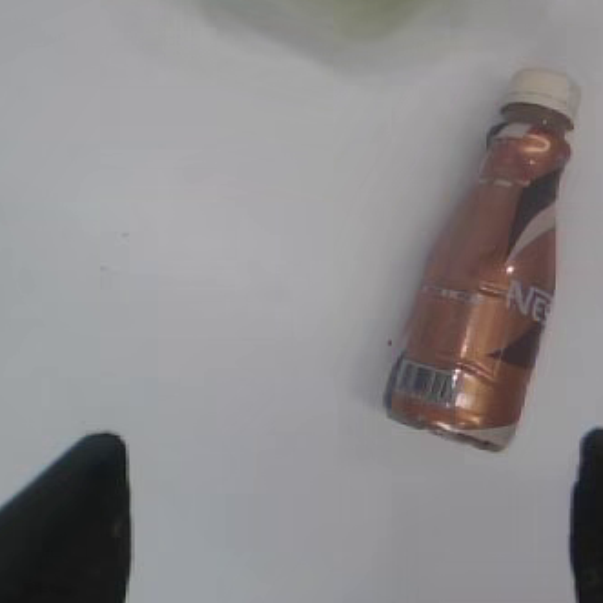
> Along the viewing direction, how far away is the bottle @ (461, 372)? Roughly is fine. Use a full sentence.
By my estimate, the bottle @ (461, 372) is 14 in from the camera.
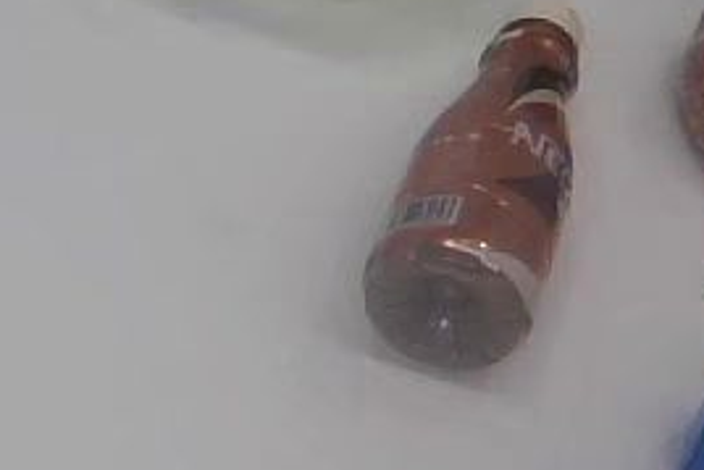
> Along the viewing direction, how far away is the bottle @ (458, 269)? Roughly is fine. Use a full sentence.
By my estimate, the bottle @ (458, 269) is 16 in from the camera.
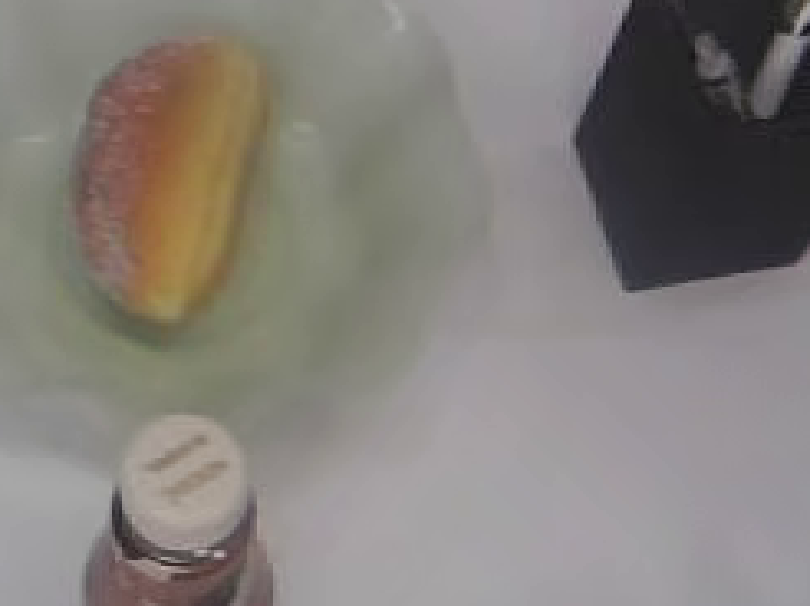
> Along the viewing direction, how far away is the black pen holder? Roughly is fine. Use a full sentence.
By my estimate, the black pen holder is 22 in from the camera.
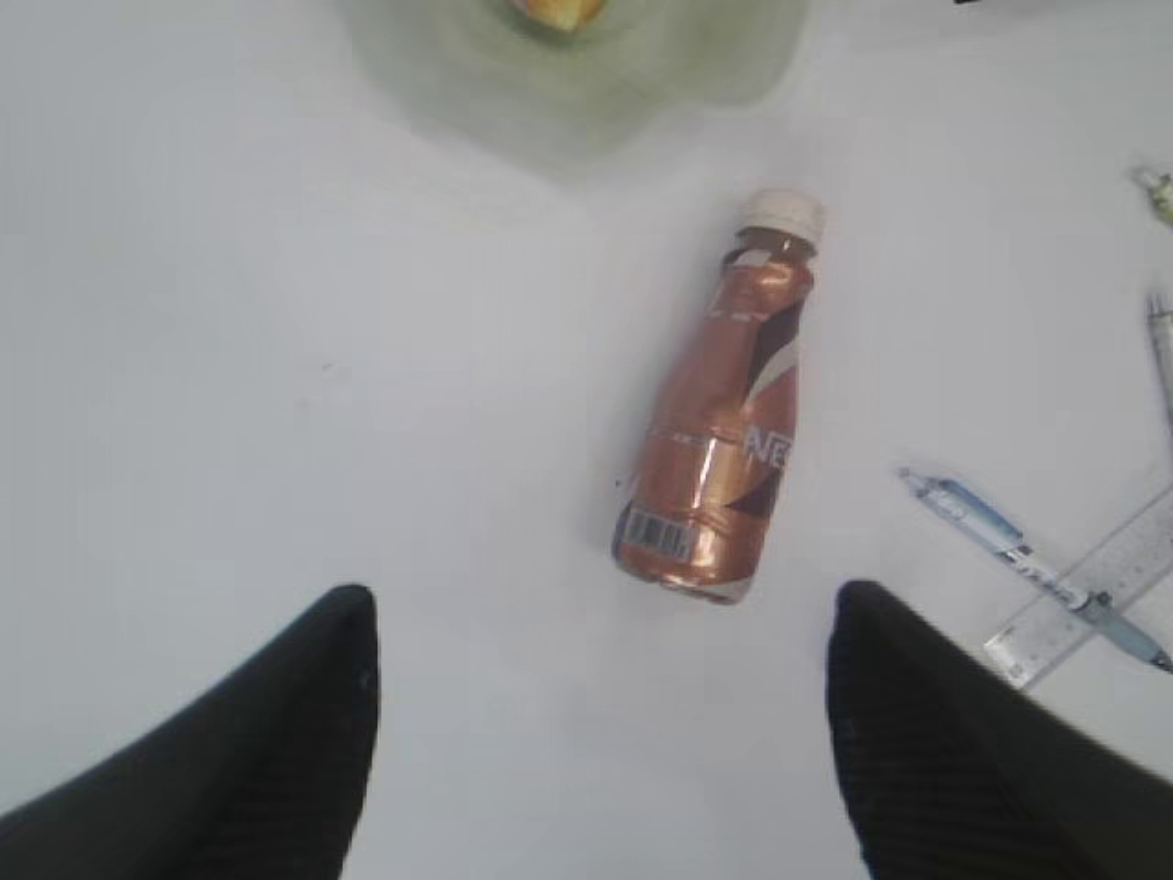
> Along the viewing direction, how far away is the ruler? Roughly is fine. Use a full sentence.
By my estimate, the ruler is 16 in from the camera.
